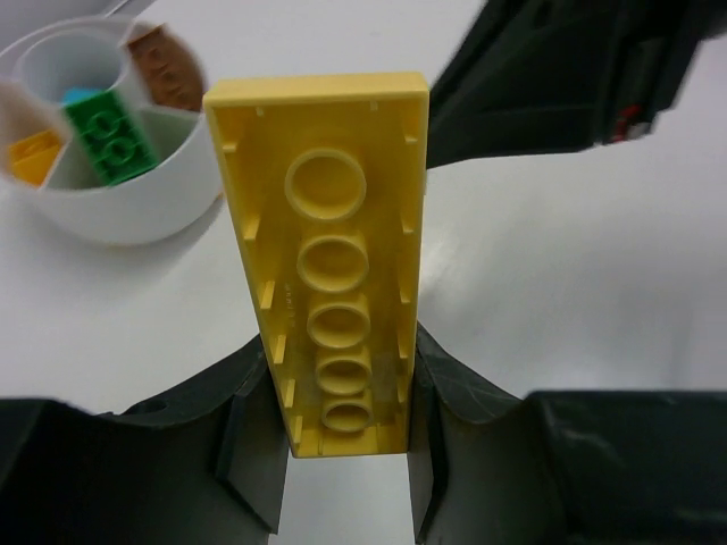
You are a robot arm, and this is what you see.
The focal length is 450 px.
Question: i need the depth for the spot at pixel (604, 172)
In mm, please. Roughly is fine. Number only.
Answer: 408

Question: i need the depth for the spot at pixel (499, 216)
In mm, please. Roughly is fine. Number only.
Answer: 381

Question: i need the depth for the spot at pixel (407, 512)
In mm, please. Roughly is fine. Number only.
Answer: 289

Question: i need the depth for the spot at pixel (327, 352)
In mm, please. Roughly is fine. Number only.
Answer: 109

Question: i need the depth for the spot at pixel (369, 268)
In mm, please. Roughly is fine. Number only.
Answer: 97

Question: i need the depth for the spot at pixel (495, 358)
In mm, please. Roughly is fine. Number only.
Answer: 333

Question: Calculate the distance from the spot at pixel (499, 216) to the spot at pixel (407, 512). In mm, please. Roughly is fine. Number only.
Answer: 243

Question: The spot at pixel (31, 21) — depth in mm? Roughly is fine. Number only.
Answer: 430

